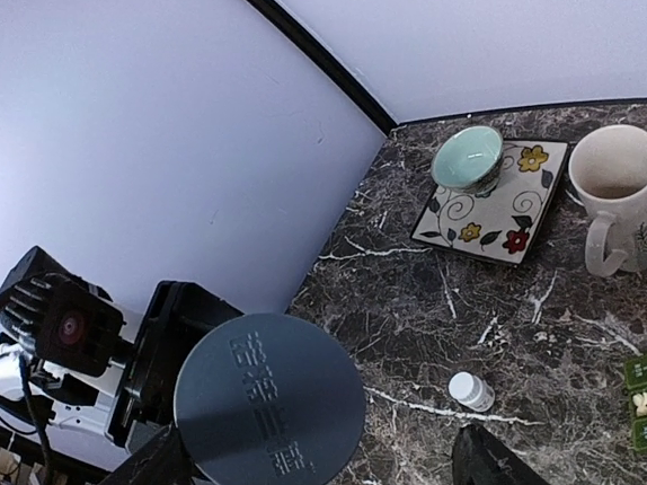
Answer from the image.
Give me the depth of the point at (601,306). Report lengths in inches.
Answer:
13.3 inches.
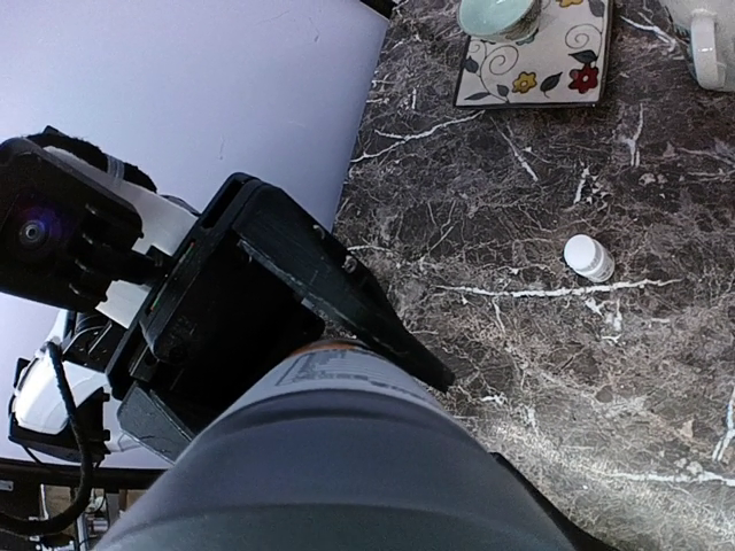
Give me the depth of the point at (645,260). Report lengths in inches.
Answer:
11.1 inches.
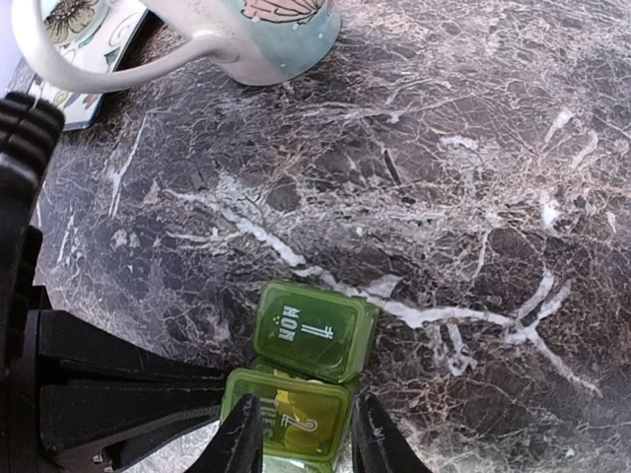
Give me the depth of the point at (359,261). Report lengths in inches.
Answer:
5.3 inches.
